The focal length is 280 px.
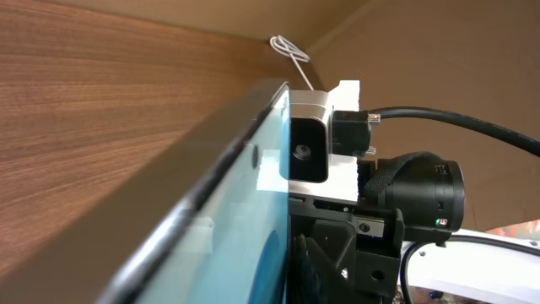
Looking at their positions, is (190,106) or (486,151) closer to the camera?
(190,106)

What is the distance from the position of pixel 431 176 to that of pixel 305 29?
0.776 metres

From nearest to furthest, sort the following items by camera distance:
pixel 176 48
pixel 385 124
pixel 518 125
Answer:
pixel 176 48, pixel 518 125, pixel 385 124

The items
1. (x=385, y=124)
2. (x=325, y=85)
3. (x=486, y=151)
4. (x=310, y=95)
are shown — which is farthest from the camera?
(x=325, y=85)

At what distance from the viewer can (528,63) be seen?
0.661 meters

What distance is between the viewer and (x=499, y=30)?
0.678 meters

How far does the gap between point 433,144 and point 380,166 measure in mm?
715

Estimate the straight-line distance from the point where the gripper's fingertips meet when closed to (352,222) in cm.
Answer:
6.4

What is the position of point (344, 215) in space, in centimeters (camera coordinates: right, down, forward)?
(3.9, 3.3, 14.4)

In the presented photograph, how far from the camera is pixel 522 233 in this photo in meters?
0.729

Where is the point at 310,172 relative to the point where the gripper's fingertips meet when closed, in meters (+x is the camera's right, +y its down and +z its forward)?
(0.021, -0.024, 0.045)

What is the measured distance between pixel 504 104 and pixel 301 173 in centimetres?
82.0

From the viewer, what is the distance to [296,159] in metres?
0.137

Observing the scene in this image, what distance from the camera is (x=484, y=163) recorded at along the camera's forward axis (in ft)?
2.461

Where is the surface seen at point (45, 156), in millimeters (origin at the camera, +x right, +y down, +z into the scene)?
(-264, 5, 317)

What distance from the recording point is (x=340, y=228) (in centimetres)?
13.4

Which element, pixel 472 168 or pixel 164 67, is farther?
pixel 472 168

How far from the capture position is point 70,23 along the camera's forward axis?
1.333 ft

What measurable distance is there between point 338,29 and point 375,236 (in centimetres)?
88.8

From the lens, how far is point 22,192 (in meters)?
0.291

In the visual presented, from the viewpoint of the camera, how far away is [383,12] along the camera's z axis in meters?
0.815

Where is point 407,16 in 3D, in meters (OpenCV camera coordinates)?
(0.396, -0.392, 0.780)

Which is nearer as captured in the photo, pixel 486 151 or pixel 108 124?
pixel 108 124

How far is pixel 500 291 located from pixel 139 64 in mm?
546

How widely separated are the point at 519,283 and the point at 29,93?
53.9 centimetres

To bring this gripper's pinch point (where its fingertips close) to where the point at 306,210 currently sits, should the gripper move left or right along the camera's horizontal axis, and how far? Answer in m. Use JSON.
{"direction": "right", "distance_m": 0.021}

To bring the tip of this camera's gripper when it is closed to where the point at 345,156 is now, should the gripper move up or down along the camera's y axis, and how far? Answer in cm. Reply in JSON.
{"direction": "up", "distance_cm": 3.2}
